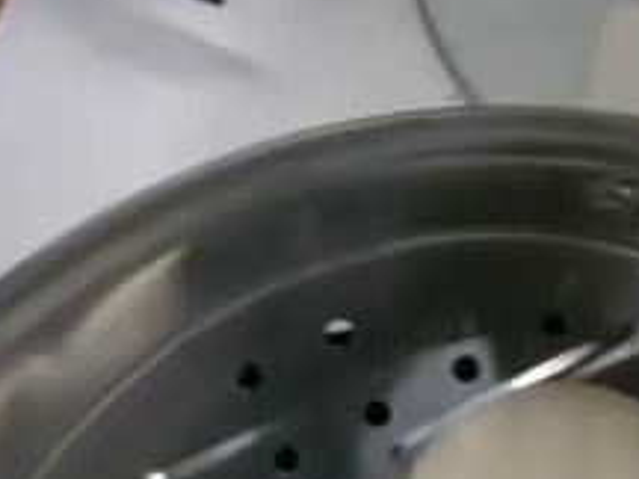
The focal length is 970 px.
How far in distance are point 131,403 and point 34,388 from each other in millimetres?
38

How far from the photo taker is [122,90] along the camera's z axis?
43.4cm

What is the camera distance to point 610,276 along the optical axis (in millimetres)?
237

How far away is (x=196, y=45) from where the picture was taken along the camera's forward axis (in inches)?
17.12

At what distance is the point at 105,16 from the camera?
0.444m

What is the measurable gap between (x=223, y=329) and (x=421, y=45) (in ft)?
0.695

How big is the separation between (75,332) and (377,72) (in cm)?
24.7

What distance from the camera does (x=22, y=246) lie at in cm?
42.3

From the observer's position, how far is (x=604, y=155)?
189 mm

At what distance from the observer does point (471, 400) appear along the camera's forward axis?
24.0 cm

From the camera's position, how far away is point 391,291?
0.248 meters

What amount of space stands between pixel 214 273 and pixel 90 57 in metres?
0.240

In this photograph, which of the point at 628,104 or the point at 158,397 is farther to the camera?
the point at 158,397

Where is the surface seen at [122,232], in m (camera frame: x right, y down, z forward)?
(-0.034, -0.001, 0.189)

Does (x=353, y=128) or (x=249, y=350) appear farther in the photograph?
(x=249, y=350)

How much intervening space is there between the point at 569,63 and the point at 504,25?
0.105 feet

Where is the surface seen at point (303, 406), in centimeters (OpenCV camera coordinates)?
(-0.4, 4.2, 24.7)

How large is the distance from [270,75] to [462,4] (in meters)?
0.086

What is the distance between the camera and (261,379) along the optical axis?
0.250 metres

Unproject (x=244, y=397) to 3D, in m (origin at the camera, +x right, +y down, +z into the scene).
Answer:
(-0.018, 0.040, 0.249)
